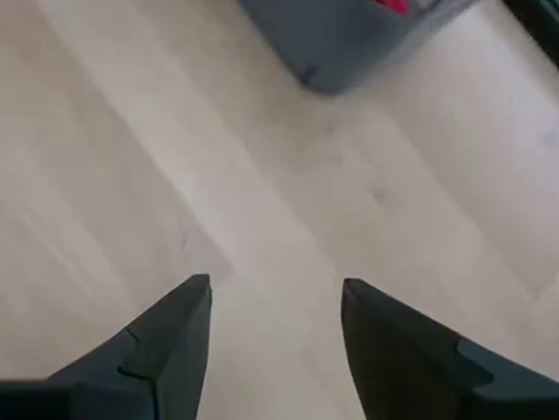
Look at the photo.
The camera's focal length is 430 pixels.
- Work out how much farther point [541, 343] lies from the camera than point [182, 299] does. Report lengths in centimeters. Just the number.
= 17.9
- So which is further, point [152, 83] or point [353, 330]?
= point [152, 83]
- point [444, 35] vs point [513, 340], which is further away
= point [444, 35]
